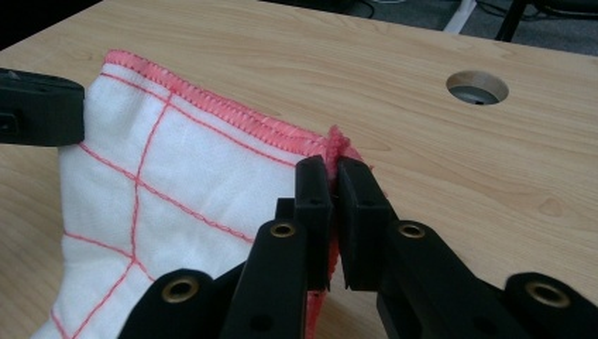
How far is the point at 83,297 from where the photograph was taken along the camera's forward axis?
165 millimetres

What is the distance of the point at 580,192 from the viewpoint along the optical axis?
0.19m

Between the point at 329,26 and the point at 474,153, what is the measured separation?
0.752 feet

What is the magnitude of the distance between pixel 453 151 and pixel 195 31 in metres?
0.33

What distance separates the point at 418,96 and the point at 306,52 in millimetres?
129

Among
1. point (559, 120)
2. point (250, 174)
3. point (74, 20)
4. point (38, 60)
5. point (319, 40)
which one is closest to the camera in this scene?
point (250, 174)

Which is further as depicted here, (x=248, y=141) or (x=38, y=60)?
(x=38, y=60)

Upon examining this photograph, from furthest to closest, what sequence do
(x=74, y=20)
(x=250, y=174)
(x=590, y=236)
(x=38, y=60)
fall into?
(x=74, y=20)
(x=38, y=60)
(x=590, y=236)
(x=250, y=174)

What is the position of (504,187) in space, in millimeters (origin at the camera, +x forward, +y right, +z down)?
(201, 137, 11)

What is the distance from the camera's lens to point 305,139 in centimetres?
10.4

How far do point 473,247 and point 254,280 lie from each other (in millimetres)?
167

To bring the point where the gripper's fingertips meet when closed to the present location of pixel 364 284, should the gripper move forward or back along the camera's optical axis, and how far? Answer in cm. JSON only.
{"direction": "back", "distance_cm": 3.2}

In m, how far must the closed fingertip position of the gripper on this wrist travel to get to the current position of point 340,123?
0.15

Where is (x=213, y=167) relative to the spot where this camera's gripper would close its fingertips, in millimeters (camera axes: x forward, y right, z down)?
(0, -40, -9)

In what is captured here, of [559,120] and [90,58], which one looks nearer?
[559,120]

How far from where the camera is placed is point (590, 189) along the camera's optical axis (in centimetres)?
19.4

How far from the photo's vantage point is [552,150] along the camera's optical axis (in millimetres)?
216

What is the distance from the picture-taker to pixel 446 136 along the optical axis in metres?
0.23

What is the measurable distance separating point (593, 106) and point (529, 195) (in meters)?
0.11

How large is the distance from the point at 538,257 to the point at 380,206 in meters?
0.16

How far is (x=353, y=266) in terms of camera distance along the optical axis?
3.07 inches

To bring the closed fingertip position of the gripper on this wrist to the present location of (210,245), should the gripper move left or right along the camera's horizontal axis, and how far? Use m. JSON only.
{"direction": "left", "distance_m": 0.043}

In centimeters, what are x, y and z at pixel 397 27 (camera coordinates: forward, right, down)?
(34.3, 11.2, -16.1)

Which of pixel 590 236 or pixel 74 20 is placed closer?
pixel 590 236

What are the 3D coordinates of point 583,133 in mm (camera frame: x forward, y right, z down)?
(223, 209, -27)

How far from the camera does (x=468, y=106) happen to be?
25.2 cm

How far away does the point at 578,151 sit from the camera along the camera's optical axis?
0.699 feet
